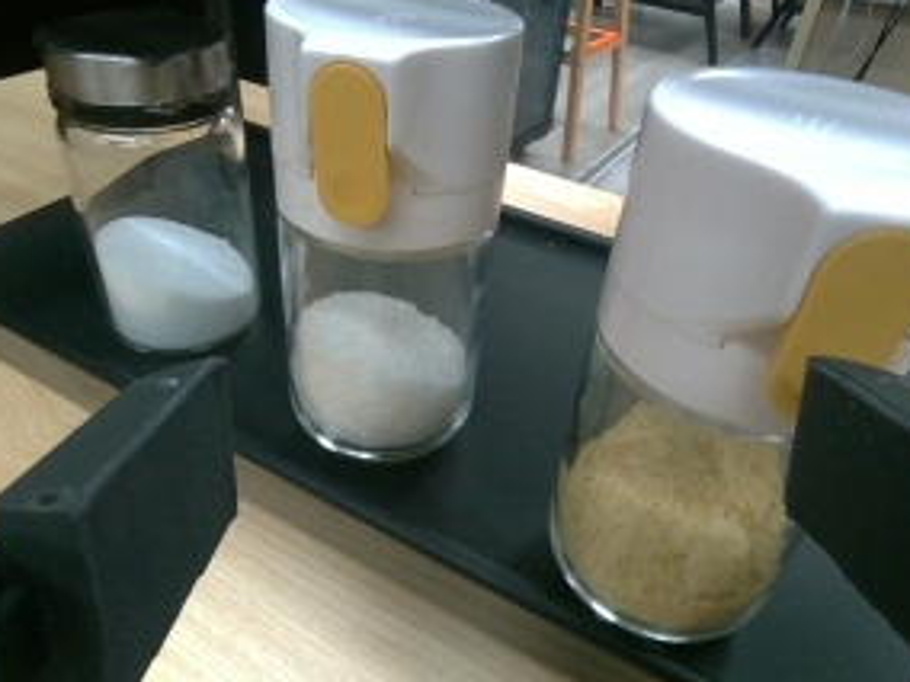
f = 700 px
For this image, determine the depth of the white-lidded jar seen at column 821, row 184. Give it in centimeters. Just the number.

9.7

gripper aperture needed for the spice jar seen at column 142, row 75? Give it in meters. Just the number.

0.056

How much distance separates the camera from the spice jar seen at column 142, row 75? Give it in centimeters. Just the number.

19.6

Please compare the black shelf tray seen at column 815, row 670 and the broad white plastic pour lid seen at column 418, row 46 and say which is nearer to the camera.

broad white plastic pour lid

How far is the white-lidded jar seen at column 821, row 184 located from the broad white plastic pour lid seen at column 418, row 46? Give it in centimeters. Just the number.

7.9

